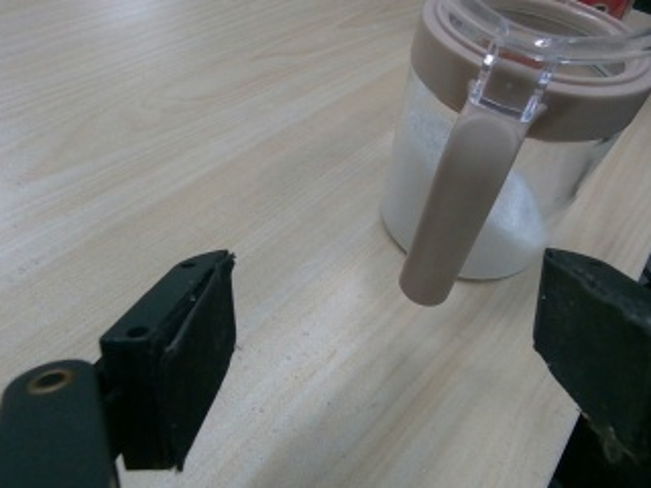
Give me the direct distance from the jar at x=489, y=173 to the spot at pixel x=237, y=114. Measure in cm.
approx. 17.6 centimetres
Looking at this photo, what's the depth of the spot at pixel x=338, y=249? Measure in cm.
approx. 19.6 centimetres
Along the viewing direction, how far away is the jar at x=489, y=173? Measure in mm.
approx. 114 millimetres
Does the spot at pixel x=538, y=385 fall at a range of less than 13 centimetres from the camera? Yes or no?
no
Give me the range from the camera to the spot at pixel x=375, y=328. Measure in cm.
approx. 17.1 centimetres
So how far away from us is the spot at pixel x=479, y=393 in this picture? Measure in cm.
approx. 15.6 centimetres
